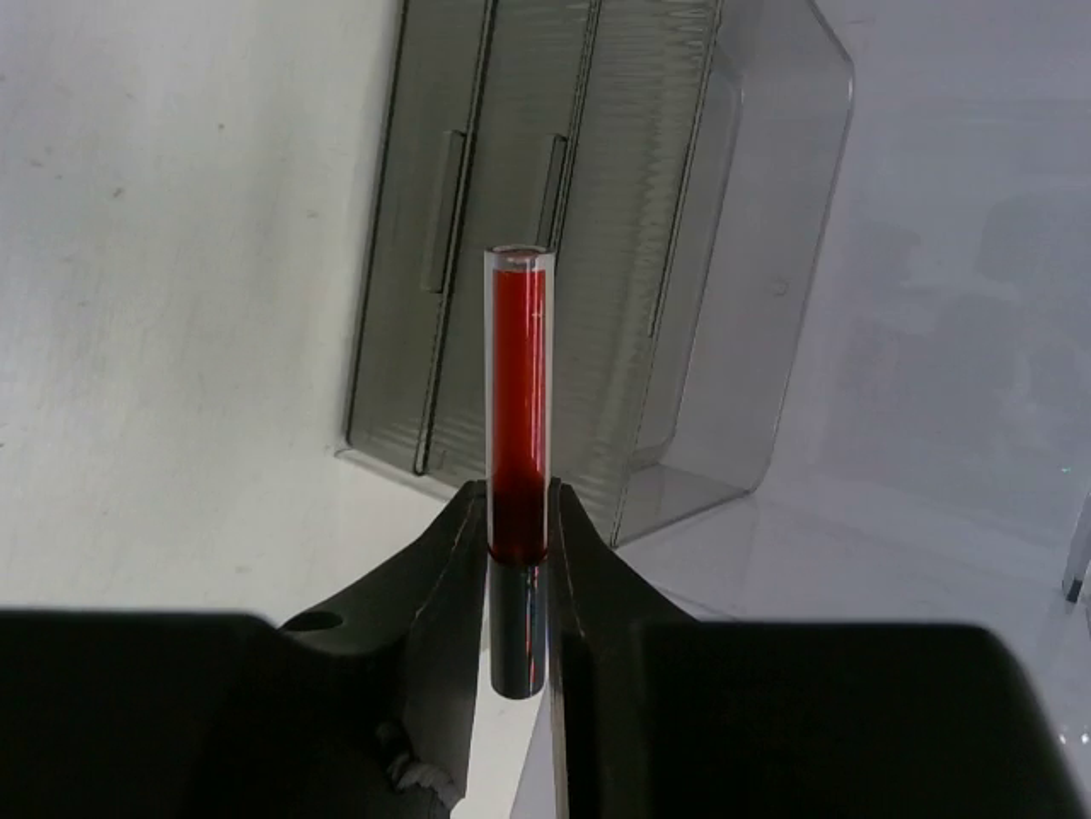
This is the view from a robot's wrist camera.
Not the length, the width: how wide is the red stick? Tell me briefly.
Probably around 12 mm.
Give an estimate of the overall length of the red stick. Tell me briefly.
close to 96 mm
